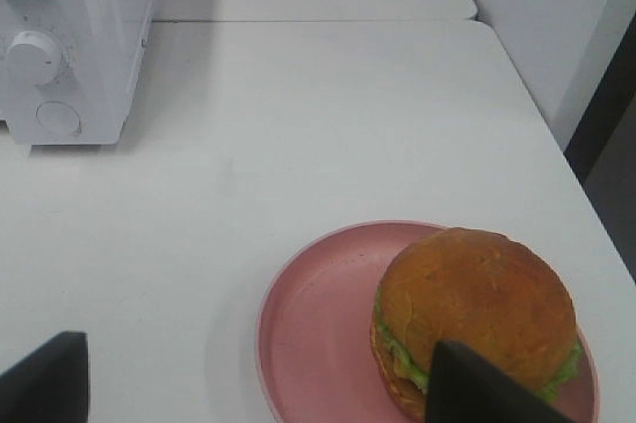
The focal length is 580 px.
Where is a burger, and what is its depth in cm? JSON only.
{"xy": [472, 312], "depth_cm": 28.5}
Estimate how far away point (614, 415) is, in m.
0.350
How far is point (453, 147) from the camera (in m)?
0.523
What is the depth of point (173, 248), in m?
0.464
